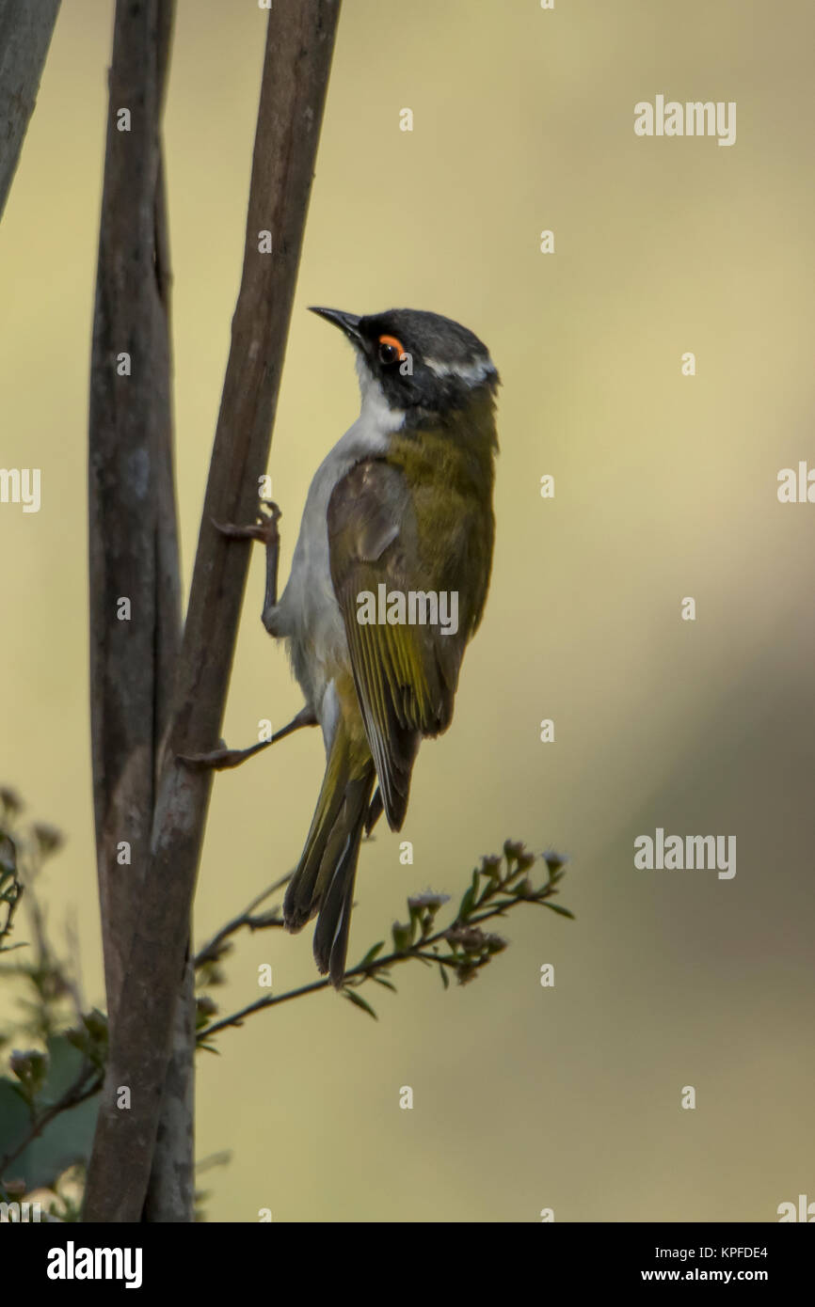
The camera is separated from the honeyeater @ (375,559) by 48.4 centimetres.
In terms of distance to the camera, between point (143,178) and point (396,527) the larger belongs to point (396,527).
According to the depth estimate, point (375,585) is 48.5 centimetres from the camera.
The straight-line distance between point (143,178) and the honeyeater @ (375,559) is 13.7 centimetres.
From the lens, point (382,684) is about 47.5 centimetres away.
